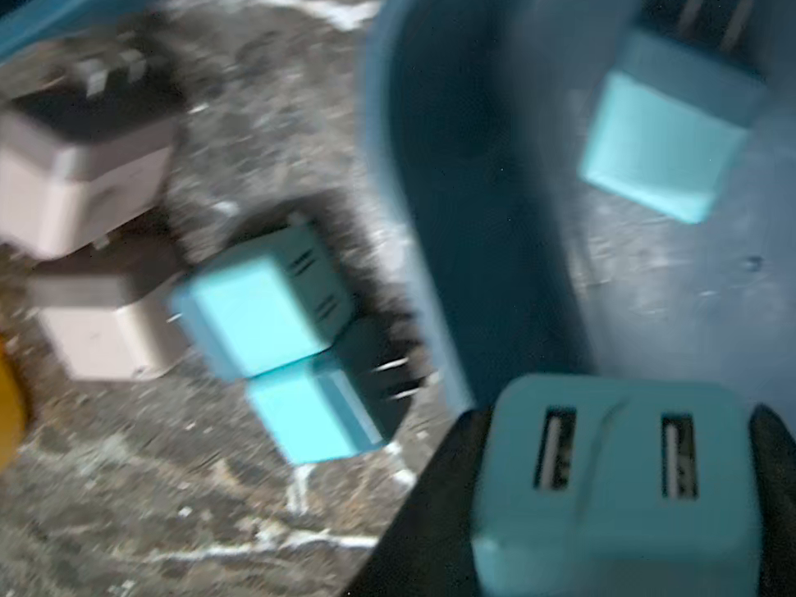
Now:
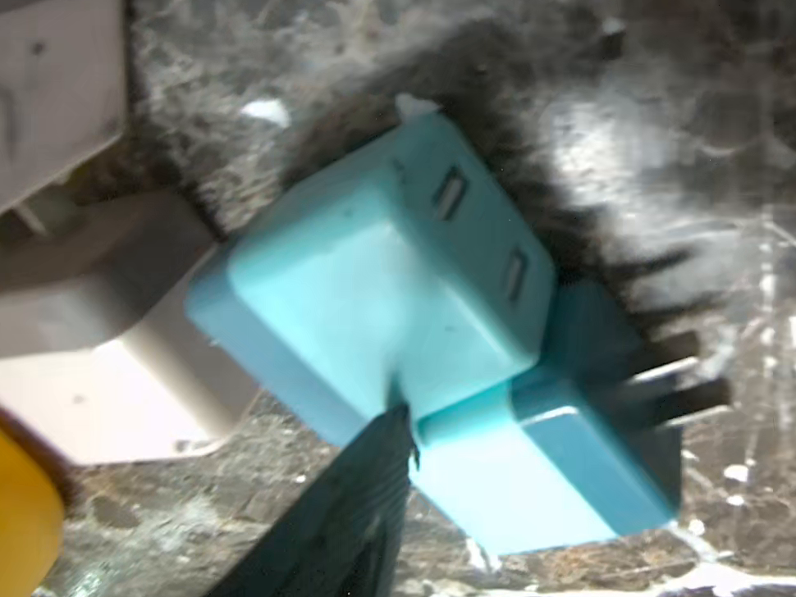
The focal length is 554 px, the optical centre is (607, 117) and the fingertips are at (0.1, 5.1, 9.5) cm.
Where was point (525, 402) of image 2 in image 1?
[317, 369]
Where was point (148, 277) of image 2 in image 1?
[147, 279]
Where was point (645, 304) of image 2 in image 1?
[398, 337]
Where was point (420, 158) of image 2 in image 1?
[293, 243]
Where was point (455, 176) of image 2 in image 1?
[309, 254]
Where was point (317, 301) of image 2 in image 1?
[228, 304]
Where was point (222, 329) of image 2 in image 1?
[180, 311]
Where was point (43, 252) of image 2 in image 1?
[100, 258]
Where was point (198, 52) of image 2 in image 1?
[201, 175]
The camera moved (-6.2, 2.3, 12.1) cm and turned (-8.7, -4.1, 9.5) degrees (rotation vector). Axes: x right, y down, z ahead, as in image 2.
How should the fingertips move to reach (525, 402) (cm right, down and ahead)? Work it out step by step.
Match in image 1: (317, 369)
Lens distortion: small, but non-square pixels can throw off triangulation
Depth ≈ 9.1 cm
Right of the camera ≈ -1.3 cm
Down from the camera ≈ 4.4 cm
Offset = (right, down, depth) − fingertips = (-1.3, 4.4, 9.1) − (0.1, 5.1, 9.5) = (-1.4, -0.7, -0.4) cm
Would the fingertips close on that exact spot? yes
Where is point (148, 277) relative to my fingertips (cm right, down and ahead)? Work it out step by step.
Match in image 1: (147, 279)
Lens distortion: small, but non-square pixels can throw off triangulation
Depth ≈ 9.9 cm
Right of the camera ≈ -8.3 cm
Down from the camera ≈ 2.7 cm
Offset = (right, down, depth) − fingertips = (-8.3, 2.7, 9.9) − (0.1, 5.1, 9.5) = (-8.4, -2.4, 0.4) cm
Would the fingertips close on that exact spot? no
